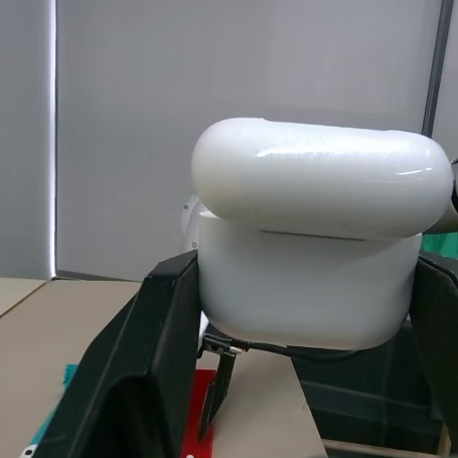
Q1. In the real world, how wide is the white case in inches?
A1. 2.0

